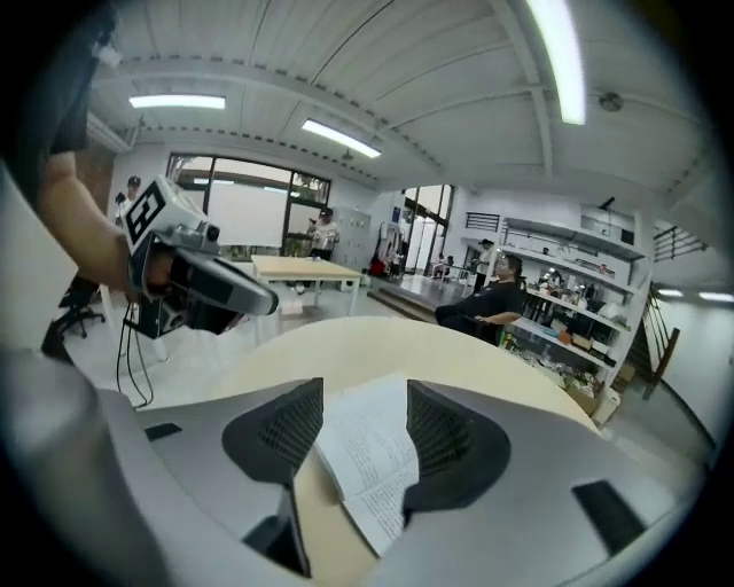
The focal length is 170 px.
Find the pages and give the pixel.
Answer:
[367, 460]

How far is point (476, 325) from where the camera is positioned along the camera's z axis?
1336mm

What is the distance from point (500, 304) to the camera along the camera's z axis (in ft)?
4.277

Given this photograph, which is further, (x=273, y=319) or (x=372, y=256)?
(x=372, y=256)

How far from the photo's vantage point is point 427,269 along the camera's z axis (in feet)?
19.875

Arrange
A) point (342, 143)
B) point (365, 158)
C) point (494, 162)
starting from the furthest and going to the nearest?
point (365, 158) → point (342, 143) → point (494, 162)

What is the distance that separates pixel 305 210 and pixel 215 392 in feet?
13.503

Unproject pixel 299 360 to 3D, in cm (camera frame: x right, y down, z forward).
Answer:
(-15.7, 15.9, 39.3)

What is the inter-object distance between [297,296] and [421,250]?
4.514 meters

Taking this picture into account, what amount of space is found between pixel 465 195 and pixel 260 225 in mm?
6479

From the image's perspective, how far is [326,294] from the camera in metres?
3.411

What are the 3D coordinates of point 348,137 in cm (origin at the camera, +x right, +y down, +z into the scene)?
(-21.0, -208.1, 178.3)

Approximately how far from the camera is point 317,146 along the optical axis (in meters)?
2.569

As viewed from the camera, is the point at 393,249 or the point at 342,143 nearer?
the point at 342,143

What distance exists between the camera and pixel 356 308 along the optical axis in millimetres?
2896

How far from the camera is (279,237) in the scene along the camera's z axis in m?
3.557

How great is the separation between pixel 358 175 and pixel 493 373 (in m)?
4.509

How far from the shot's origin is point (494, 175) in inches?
80.37
